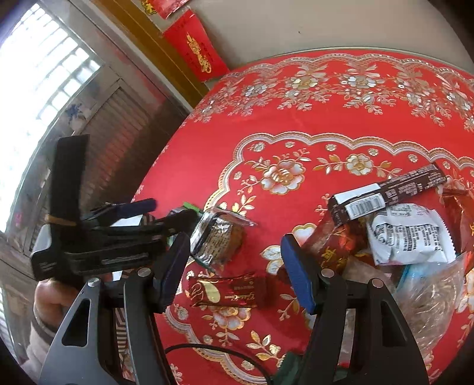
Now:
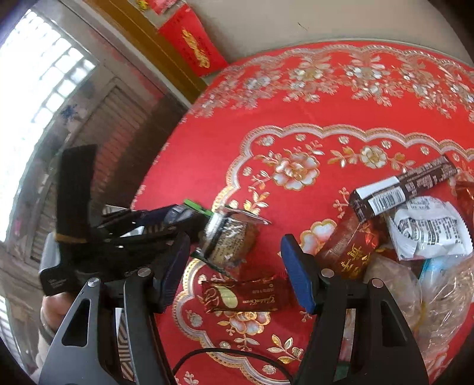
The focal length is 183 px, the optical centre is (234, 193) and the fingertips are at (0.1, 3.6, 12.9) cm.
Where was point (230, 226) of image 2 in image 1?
[218, 225]
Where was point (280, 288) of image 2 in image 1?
[260, 285]
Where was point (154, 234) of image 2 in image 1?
[143, 227]
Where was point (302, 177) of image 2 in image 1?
[287, 183]
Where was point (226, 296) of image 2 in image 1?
[210, 291]
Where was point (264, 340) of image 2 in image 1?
[244, 336]
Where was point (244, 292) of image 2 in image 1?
[226, 288]
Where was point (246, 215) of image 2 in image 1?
[234, 216]
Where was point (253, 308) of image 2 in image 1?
[234, 303]
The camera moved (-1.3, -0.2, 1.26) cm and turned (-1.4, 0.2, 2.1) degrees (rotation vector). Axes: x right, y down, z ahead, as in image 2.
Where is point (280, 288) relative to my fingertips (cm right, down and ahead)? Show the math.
In image 1: (260, 285)
Lens distortion: too large to triangulate
Estimated depth ≈ 12.9 cm
Right of the camera ≈ 3.7 cm
Down from the camera ≈ 7.5 cm
From the fingertips = (right, down, depth) − fingertips = (3.7, 7.5, 12.9) − (0.1, 3.6, 12.9) = (3.6, 3.9, 0.0) cm
Between the fingers? no
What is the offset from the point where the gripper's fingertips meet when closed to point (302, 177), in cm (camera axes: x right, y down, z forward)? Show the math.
In image 1: (287, 183)
Lens distortion: too large to triangulate
Estimated depth ≈ 17.3 cm
Right of the camera ≈ 6.7 cm
Down from the camera ≈ -1.6 cm
From the fingertips = (right, down, depth) − fingertips = (6.7, -1.6, 17.3) − (0.1, 3.6, 12.9) = (6.6, -5.2, 4.4) cm
Between the fingers? no
